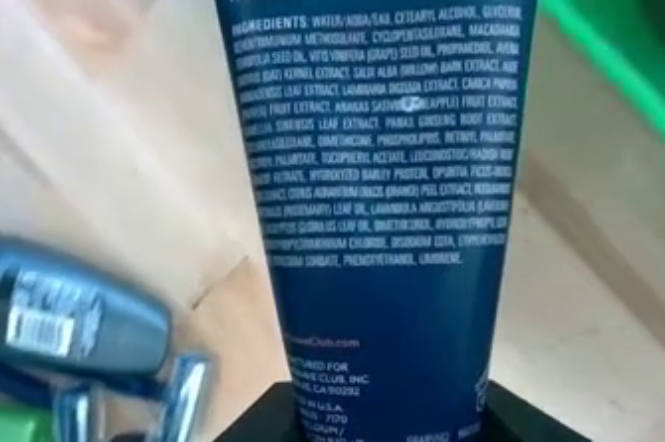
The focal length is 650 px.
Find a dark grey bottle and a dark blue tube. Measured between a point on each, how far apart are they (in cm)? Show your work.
Dark grey bottle: pixel (0, 292), depth ≈ 23.9 cm
Dark blue tube: pixel (380, 42), depth ≈ 6.9 cm
Gap in the image plane ≈ 13.1 cm
Depth gap = 23.9 - 6.9 = 17.0 cm
Straight-line distance = √(gap in the image plane² + depth gap²) = √(13.1² + 17.0²) = 21.5 cm
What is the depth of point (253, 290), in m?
0.25
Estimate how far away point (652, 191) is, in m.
0.21
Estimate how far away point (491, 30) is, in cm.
7.0
